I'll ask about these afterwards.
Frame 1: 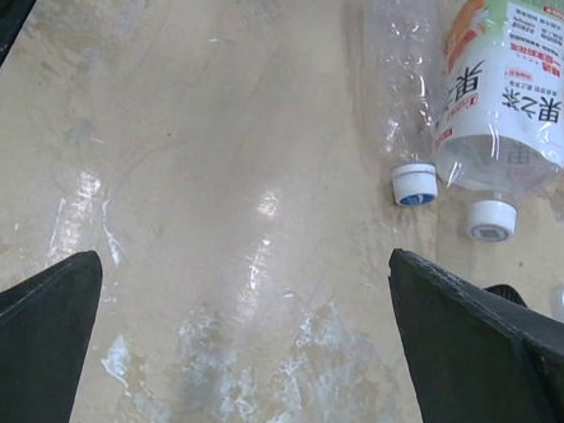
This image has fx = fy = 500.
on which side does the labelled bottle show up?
Right
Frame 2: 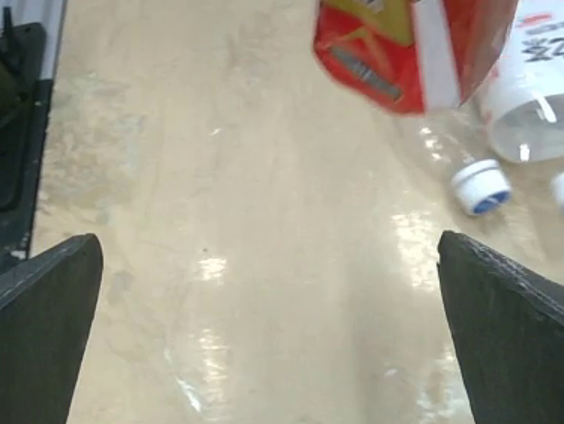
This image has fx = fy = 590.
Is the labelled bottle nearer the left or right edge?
Right
